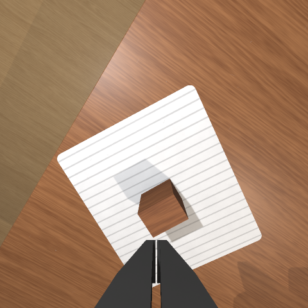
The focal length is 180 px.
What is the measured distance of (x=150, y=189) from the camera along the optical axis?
0.457m

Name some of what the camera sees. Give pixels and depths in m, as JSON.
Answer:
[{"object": "block", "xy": [162, 208], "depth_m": 0.362}]

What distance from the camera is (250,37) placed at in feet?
1.279

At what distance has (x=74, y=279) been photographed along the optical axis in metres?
0.511

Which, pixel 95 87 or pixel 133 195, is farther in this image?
pixel 133 195

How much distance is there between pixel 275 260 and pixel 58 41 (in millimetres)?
1450

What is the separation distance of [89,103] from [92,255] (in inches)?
16.05

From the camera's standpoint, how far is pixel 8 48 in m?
1.083

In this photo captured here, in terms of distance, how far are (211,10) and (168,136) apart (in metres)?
0.284

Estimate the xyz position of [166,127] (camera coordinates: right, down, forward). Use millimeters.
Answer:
(30, -64, 428)

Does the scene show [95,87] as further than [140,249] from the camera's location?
Yes

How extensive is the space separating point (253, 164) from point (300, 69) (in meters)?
0.238

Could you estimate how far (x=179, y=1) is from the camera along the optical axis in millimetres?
378

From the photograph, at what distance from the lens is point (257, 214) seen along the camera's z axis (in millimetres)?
468

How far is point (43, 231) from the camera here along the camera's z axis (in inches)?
19.04

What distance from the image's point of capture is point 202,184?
1.489ft

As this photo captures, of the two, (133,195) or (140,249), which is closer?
(140,249)

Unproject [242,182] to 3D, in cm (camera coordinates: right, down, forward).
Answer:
(22.6, 7.2, 45.2)
